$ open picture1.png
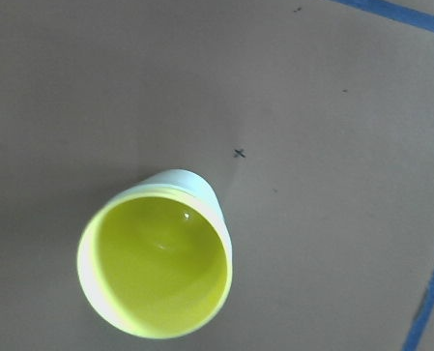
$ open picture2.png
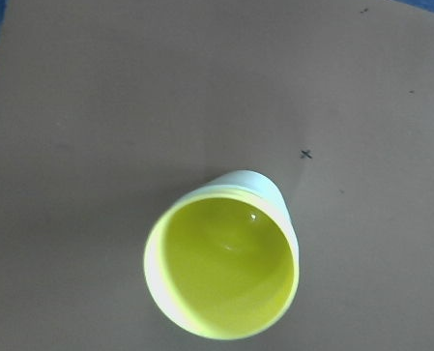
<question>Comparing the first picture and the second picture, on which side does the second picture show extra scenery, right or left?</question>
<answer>Left</answer>
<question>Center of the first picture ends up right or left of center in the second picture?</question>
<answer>Right</answer>
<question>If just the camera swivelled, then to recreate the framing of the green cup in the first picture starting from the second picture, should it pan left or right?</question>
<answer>Right</answer>
